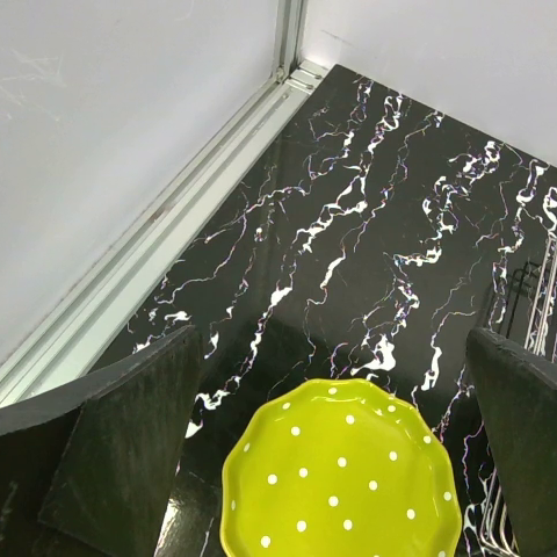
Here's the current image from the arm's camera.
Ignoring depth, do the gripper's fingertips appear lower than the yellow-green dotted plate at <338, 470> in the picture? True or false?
False
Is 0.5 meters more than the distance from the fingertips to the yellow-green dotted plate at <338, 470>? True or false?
True
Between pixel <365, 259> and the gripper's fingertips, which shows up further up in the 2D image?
Pixel <365, 259>
